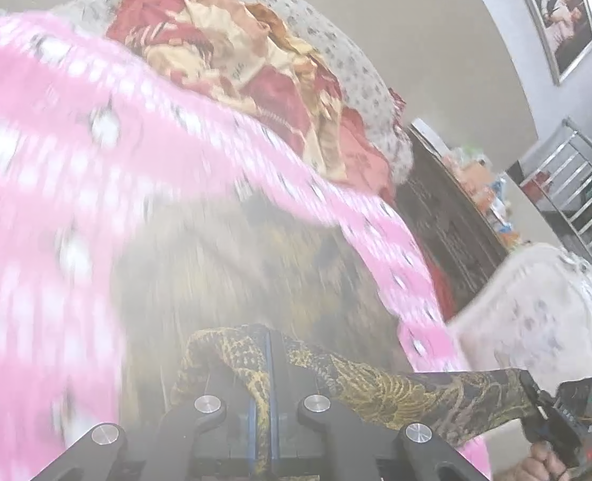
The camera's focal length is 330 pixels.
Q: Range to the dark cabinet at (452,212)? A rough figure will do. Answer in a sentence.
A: From where the picture was taken, the dark cabinet at (452,212) is about 1380 mm away.
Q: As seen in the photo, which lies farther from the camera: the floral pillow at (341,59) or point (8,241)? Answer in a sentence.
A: Of the floral pillow at (341,59) and point (8,241), the more distant from the viewpoint is the floral pillow at (341,59).
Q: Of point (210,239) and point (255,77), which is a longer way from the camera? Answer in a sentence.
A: When point (210,239) and point (255,77) are compared by camera distance, the farther is point (255,77).
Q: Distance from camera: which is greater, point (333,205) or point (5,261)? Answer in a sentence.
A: Ranking point (333,205) and point (5,261) by depth, the farther comes out as point (333,205).
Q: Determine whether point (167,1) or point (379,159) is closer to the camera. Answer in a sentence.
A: Weighing point (167,1) against point (379,159) for camera distance, the nearer is point (167,1).
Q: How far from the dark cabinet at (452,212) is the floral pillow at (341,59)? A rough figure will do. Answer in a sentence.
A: A straight line from the floral pillow at (341,59) to the dark cabinet at (452,212) would be 833 mm long.
